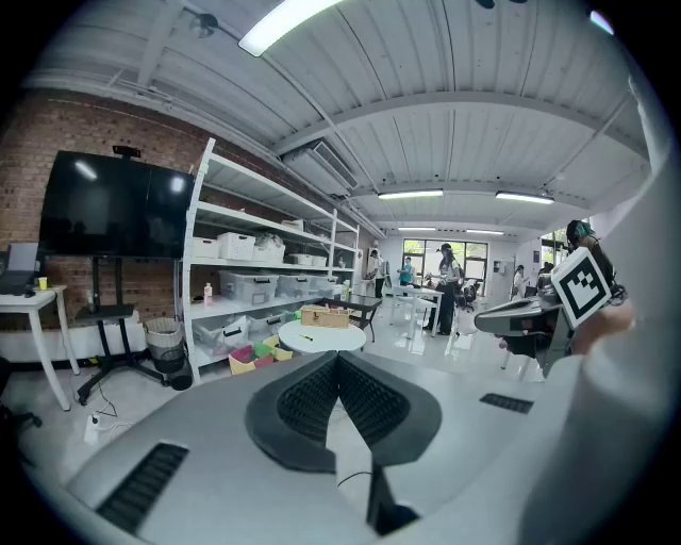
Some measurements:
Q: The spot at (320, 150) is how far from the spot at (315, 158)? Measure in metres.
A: 0.21
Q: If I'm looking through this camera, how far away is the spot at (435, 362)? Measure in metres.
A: 1.69
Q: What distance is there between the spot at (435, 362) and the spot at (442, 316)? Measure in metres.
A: 1.14
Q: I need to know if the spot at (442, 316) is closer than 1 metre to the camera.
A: Nope
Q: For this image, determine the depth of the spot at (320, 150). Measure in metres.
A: 1.90
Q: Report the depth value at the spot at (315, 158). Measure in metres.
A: 2.09
